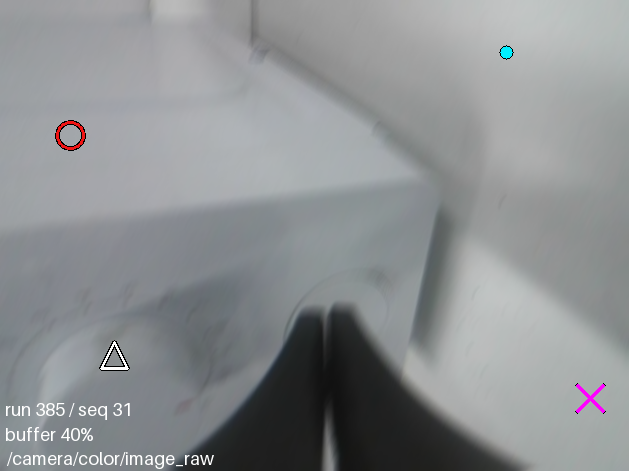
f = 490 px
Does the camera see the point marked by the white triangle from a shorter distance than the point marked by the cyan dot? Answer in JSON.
{"value": true}
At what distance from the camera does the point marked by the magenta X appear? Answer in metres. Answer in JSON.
{"value_m": 0.124}
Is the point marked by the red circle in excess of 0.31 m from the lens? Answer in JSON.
{"value": false}
